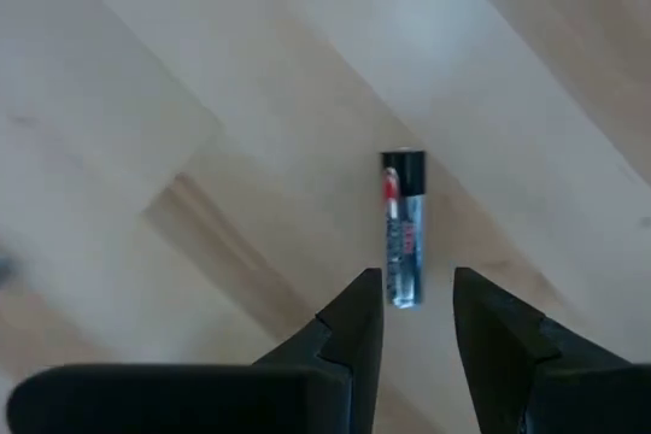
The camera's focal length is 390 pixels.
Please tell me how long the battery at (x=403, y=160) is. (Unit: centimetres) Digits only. 5.1
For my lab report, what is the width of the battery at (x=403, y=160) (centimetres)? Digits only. 1.2
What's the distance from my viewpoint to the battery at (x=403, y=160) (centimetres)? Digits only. 11.9
